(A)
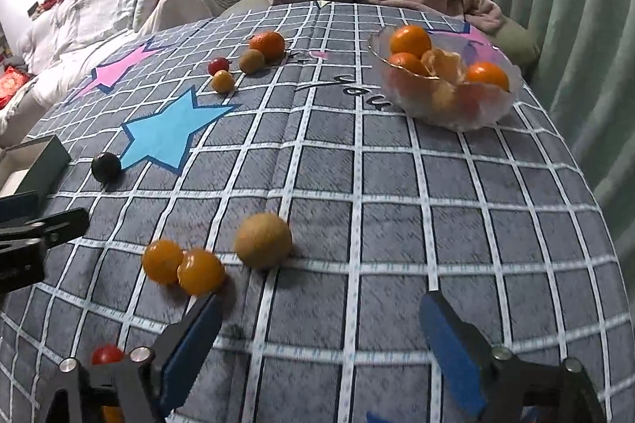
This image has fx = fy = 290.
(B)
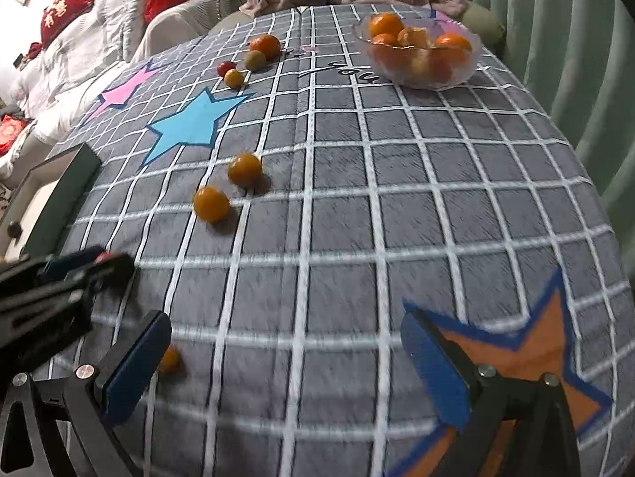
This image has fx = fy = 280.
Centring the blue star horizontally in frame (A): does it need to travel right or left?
right
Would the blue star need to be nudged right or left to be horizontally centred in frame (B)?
right
